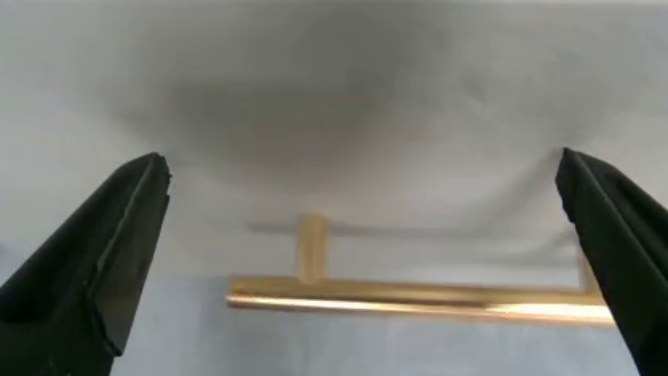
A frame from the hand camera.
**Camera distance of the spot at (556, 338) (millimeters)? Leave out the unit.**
596

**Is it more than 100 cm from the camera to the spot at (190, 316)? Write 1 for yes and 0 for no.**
0

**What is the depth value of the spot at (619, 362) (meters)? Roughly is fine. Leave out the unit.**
0.58

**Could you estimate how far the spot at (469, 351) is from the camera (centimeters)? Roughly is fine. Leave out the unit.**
60

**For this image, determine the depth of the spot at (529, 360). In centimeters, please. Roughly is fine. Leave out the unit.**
59

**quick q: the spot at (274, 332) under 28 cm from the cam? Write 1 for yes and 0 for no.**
0

